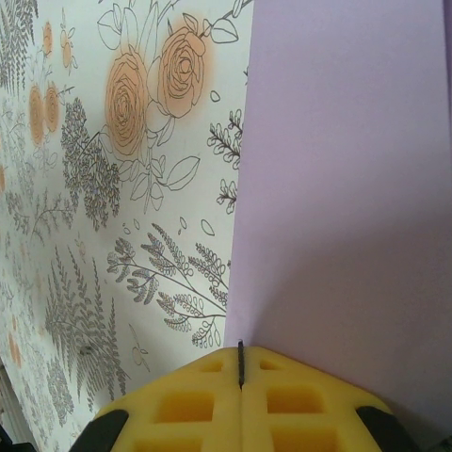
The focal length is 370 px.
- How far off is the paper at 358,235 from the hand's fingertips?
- About 2in.
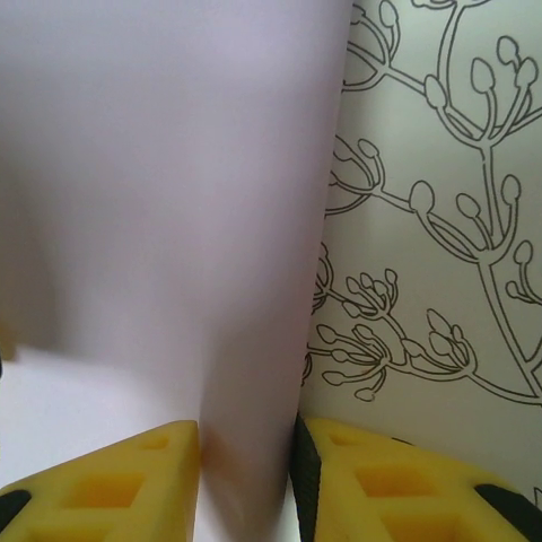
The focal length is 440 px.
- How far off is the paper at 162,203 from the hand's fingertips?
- About 2in.
